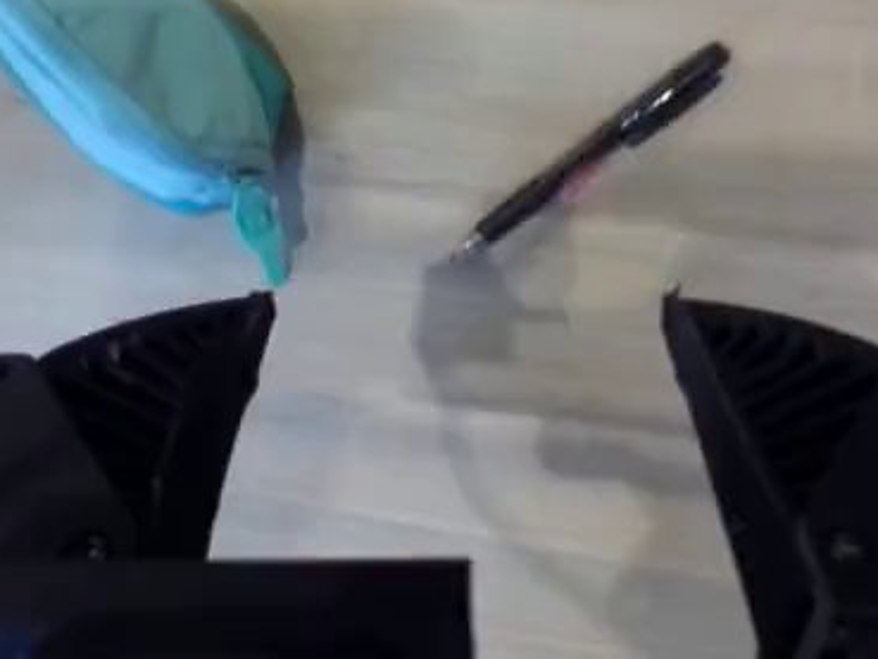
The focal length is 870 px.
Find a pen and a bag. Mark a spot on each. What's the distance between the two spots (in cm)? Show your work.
Pen: pixel (605, 143), depth ≈ 36.5 cm
Bag: pixel (70, 15), depth ≈ 30.9 cm
Offset across the image ≈ 20.3 cm
Depth offset = 36.5 − 30.9 = 5.6 cm
Total distance = √(offset across the image² + depth offset²) = √(20.3² + 5.6²) = 21.1 cm
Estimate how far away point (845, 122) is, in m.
0.359
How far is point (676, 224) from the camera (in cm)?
36.9
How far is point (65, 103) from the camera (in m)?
0.311
